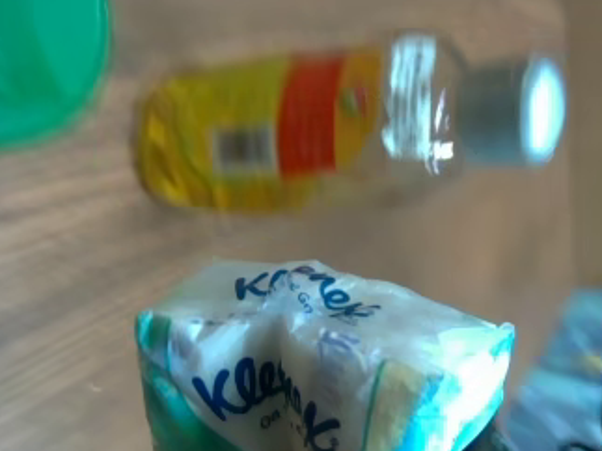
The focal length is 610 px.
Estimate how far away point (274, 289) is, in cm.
9.5
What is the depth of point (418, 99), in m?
0.190
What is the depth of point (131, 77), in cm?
25.0
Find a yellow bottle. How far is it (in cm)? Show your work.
Position in the image: (284, 133)
Opposite edges: (336, 50), (363, 199)
Apparent span = sqrt((363 - 336)^2 + (199 - 50)^2) = 151 px
Real span: about 5.2 cm
Distance = focal length * real span / apparent span = 610 * 5.2 / 151 = 21.0 cm
